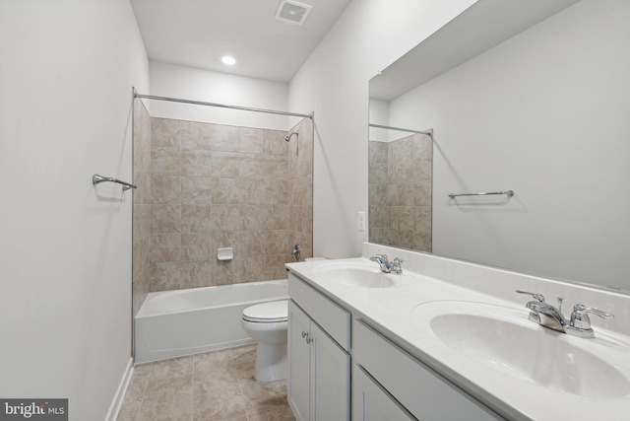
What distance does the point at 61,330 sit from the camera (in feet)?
3.24

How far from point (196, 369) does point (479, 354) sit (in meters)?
2.05

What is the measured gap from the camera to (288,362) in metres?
1.60

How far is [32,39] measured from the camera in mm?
826

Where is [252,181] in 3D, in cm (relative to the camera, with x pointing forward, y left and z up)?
(319, 71, 32)

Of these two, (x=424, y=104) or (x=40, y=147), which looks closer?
(x=40, y=147)

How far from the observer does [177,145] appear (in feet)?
9.51

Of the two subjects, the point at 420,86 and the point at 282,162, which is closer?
the point at 420,86

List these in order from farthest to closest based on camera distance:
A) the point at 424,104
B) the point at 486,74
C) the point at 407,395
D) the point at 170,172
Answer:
the point at 170,172 → the point at 424,104 → the point at 486,74 → the point at 407,395

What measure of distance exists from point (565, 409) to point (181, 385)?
2.16 meters

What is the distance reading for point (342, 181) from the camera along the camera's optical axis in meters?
2.12

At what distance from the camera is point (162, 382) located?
1.96 meters

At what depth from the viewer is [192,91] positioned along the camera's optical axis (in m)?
2.99

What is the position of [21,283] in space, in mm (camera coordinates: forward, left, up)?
(775, 809, -201)

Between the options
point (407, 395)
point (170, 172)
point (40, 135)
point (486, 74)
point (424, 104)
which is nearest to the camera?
point (407, 395)

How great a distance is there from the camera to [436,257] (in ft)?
4.24

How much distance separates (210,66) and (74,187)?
7.71 feet

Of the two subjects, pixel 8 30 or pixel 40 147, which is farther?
pixel 40 147

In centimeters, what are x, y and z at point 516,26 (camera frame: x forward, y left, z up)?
(99, -71, 65)

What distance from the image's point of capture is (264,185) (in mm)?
3238

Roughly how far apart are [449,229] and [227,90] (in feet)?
9.23

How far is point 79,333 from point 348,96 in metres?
1.98

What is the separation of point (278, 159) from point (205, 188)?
34.7 inches
